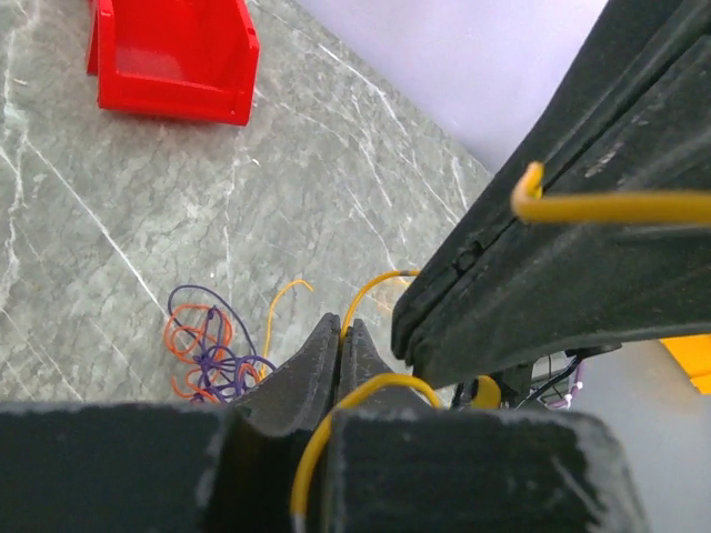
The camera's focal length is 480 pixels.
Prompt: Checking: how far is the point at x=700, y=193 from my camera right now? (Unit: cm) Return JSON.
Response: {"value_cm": 6.5}

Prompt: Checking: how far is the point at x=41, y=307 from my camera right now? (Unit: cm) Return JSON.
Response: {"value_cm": 30.9}

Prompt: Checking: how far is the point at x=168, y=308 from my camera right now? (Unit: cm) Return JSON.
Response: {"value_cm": 35.2}

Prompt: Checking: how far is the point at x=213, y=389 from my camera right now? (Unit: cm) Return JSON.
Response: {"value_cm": 34.2}

